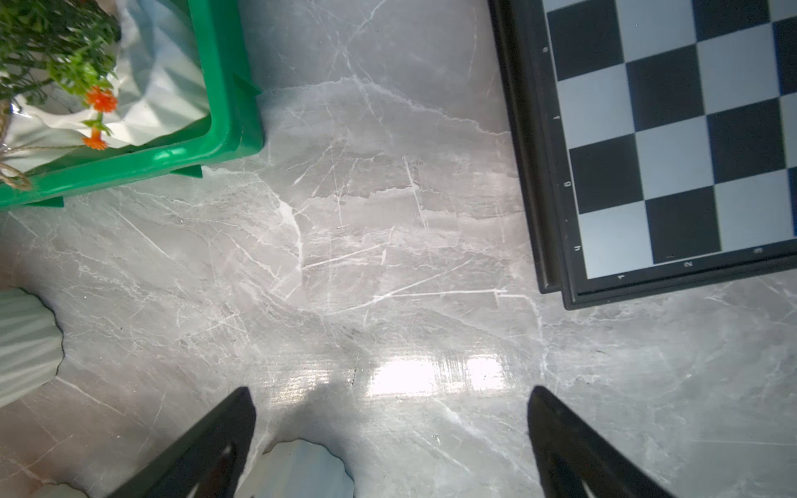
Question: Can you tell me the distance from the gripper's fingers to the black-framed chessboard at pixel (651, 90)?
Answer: approx. 0.201 metres

